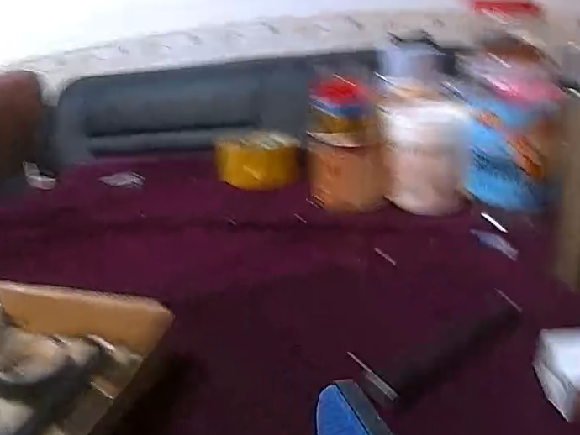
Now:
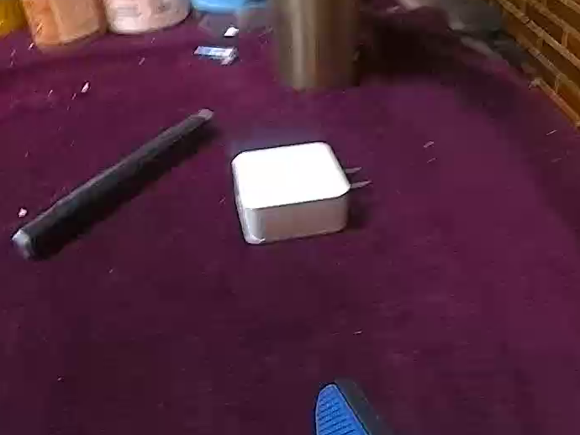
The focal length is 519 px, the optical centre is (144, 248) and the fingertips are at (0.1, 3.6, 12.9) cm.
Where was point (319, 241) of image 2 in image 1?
out of view
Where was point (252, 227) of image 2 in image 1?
[569, 403]
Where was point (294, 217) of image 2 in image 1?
out of view
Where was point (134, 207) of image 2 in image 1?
[469, 375]
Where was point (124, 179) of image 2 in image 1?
[459, 349]
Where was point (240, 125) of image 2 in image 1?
[536, 313]
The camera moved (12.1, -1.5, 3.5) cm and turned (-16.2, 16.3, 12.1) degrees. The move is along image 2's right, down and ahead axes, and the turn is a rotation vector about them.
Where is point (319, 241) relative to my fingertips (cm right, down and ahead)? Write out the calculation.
In image 1: out of view, so can't triangulate
Depth by eye ≈ 23.8 cm
Right of the camera ≈ 8.3 cm
Down from the camera ≈ -0.3 cm
From the fingertips = (right, down, depth) − fingertips = (8.3, -0.3, 23.8) − (0.1, 3.6, 12.9) = (8.2, -3.9, 10.9) cm
Between the fingers? no
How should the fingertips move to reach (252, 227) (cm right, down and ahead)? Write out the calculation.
In image 1: (569, 403)
Lens distortion: too large to triangulate
Depth by eye ≈ 23.8 cm
Right of the camera = (x − centre x) × depth ÷ focal length = (252 − 144) × 23.8 ÷ 519 = 5.0 cm
Down from the camera = (y − centre y) × depth ÷ focal length = (227 − 248) × 23.8 ÷ 519 = -1.0 cm
From the fingertips = (right, down, depth) − fingertips = (5.0, -1.0, 23.8) − (0.1, 3.6, 12.9) = (4.9, -4.6, 10.9) cm
Between the fingers? no
